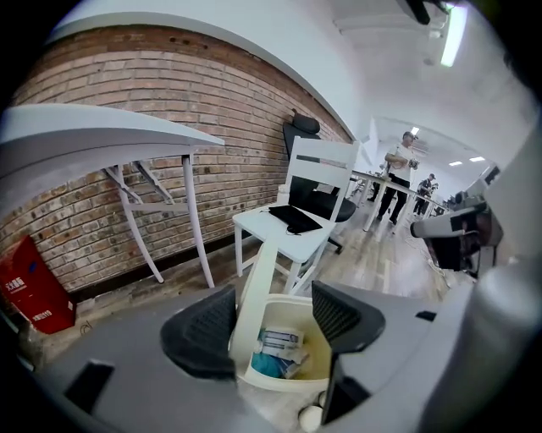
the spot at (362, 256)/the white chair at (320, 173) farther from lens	the spot at (362, 256)
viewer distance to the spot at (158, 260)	24 inches
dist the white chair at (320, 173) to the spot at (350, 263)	32 inches
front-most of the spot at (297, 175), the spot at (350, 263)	the spot at (297, 175)
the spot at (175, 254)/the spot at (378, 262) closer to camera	the spot at (175, 254)
